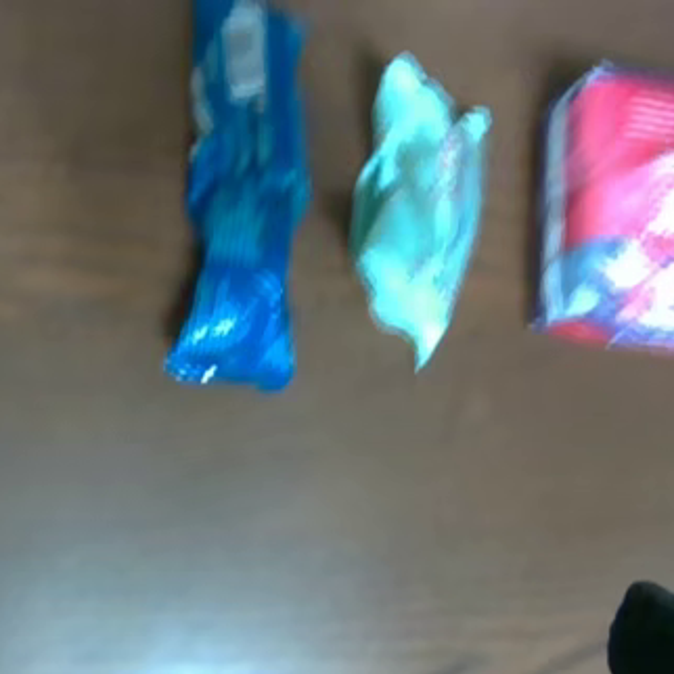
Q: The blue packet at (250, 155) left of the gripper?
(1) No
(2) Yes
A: (2)
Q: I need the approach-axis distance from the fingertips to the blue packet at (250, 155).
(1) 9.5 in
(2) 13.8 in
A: (1)
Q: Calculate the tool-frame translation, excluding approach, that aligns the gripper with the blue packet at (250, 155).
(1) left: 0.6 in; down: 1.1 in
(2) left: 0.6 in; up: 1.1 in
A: (2)
